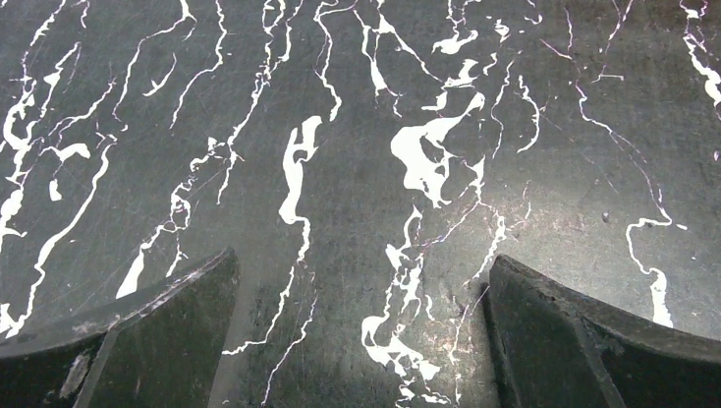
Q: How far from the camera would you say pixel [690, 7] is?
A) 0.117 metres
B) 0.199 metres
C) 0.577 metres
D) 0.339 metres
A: B) 0.199 metres
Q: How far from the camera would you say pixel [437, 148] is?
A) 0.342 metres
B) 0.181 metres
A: B) 0.181 metres
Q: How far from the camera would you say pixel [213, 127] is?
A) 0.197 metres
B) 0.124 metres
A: A) 0.197 metres
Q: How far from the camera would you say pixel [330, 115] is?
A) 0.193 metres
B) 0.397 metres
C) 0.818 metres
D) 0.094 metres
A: A) 0.193 metres
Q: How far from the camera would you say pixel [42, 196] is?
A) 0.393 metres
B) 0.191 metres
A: B) 0.191 metres
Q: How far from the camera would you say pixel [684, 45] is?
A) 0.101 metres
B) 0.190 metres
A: B) 0.190 metres
